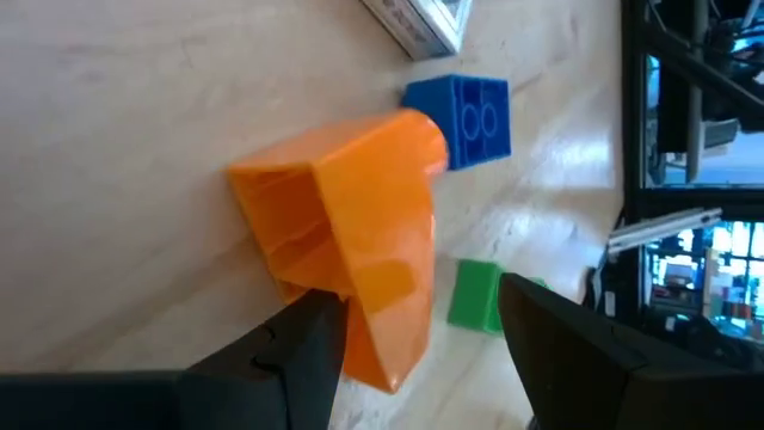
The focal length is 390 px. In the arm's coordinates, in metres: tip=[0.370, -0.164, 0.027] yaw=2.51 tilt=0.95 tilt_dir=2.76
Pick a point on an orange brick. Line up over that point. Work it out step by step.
Orange brick: at (347, 240)
Spot straight below the gripper: (420, 286)
Offset right in the picture ≈ -0.029 m
Offset up in the picture ≈ 0.018 m
Picture right, in the arm's axes = (cos(yaw), sin(yaw)) = (cos(2.51), sin(2.51)) = (-0.807, 0.590)
Picture up, in the arm's axes = (-sin(yaw), cos(yaw)) = (-0.590, -0.807)
Move = offset right × picture right + offset up × picture up = -0.029 × (-0.807, 0.590) + 0.018 × (-0.590, -0.807) = (0.013, -0.032) m
New position = tip + move = (0.370, -0.164) + (0.013, -0.032) = (0.383, -0.196) m
Distance to move = √(0.013² + (-0.032)²) = 0.035 m
Already lined up (within 0.02 m)? 0.035 ≥ 0.02, so no
